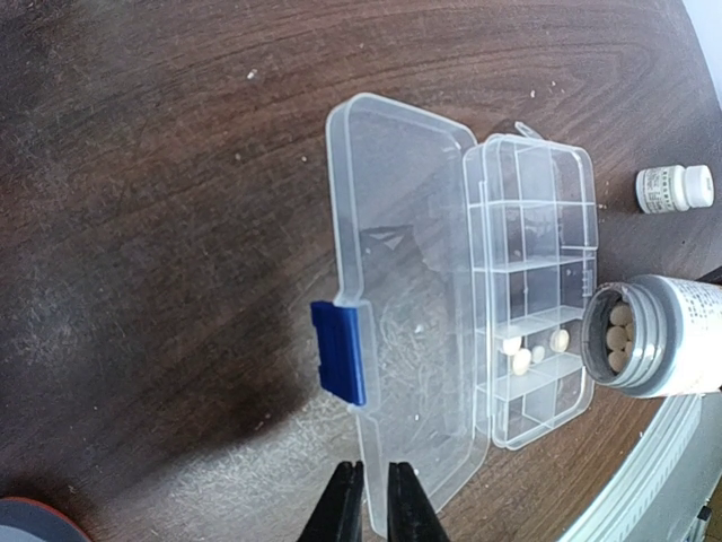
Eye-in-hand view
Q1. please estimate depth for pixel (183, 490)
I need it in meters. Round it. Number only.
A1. 0.11

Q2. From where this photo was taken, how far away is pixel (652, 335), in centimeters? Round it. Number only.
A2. 12

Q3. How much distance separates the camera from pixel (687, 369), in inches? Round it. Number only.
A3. 4

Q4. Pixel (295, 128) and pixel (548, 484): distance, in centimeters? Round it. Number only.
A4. 23

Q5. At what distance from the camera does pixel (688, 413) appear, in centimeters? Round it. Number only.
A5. 29

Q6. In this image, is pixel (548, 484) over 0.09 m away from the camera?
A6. Yes

